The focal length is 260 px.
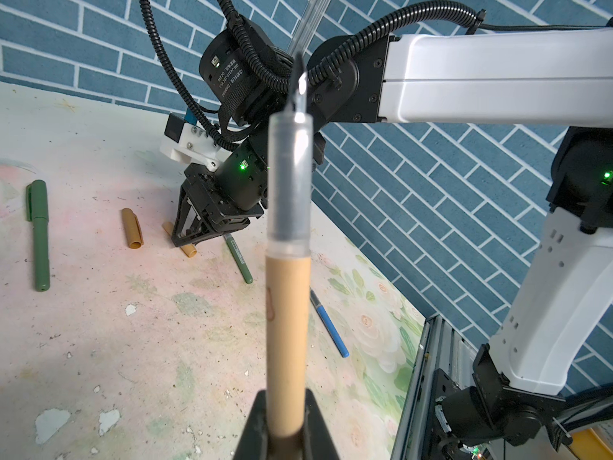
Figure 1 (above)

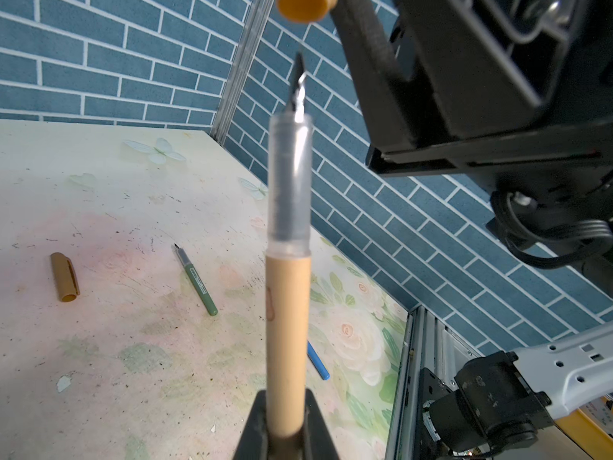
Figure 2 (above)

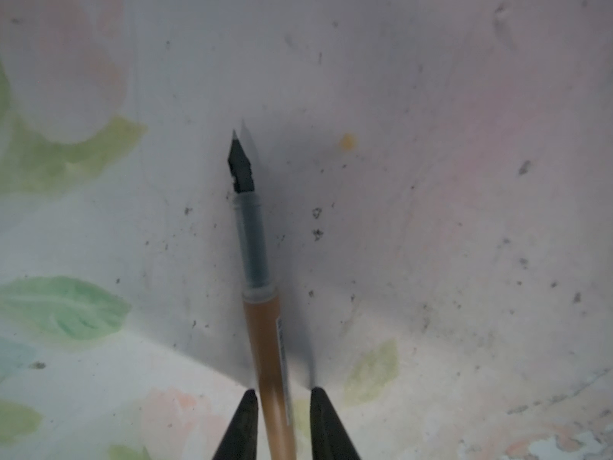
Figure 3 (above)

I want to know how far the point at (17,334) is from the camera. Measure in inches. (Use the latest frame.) Around 3.5 inches.
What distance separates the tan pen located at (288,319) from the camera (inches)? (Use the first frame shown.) Around 2.4 inches.
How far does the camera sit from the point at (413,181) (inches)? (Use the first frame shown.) Around 26.7 inches.
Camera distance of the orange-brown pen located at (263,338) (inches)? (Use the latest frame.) Around 3.2 inches.
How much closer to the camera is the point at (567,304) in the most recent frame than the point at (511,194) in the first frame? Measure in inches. 19.7 inches.
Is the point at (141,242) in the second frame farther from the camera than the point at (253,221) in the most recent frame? Yep.
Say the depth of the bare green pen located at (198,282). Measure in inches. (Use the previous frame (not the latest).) Around 13.3 inches.
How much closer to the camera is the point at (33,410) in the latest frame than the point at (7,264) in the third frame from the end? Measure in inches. 4.4 inches.
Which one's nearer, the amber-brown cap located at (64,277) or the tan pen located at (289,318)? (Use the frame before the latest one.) The tan pen.
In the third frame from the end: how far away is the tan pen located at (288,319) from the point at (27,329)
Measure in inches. Around 10.4 inches.
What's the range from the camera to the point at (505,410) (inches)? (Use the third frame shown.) Around 4.0 inches.
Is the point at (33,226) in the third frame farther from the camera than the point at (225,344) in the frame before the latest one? Nope.
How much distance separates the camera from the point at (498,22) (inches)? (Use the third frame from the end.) Around 22.1 inches.
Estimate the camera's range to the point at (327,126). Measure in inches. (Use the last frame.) Around 3.1 inches.
